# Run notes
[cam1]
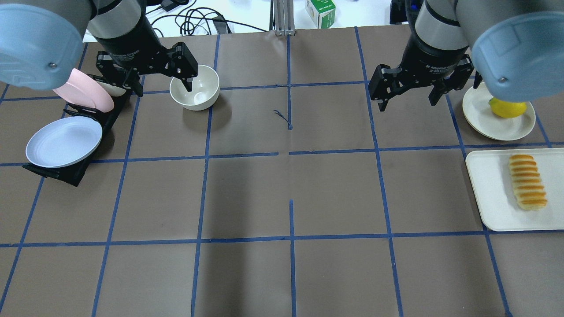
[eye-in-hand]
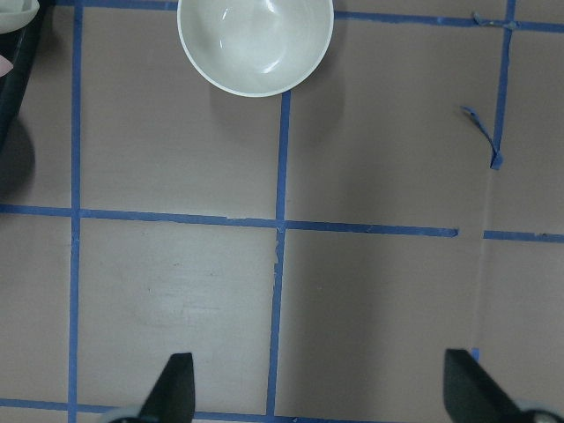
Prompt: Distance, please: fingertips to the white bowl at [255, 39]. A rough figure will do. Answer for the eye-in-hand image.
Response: The white bowl at [255, 39] lies roughly 39 centimeters from the fingertips.

